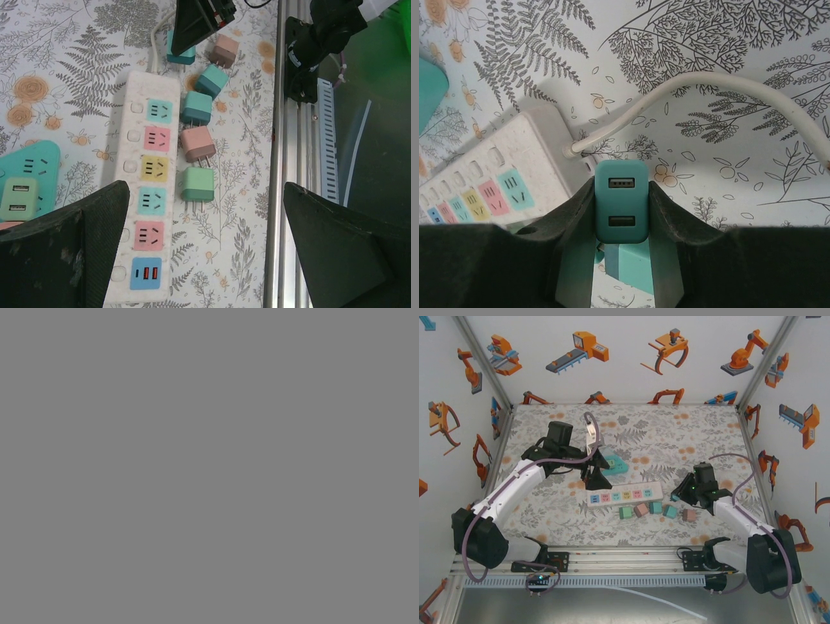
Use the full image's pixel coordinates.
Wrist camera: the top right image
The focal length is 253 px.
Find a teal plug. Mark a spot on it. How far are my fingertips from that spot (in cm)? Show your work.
Where the fingertips would meet: pixel (622, 185), depth ≈ 14.9 cm
Teal plug: pixel (621, 221), depth ≈ 11.8 cm
Ahead = object depth − fingertip depth = 11.8 − 14.9 = -3.1 cm
Right of the fingertips ≈ 0.0 cm
Down from the fingertips ≈ 1.3 cm
Straight-line distance = √(ahead² + right² + down²) = √((-3.1)² + 0.0² + 1.3²) = 3.4 cm
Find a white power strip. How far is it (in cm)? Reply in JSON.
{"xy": [483, 179], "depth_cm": 23.0}
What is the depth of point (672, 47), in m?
0.136
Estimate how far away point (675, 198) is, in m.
0.170
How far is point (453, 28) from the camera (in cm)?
22.1
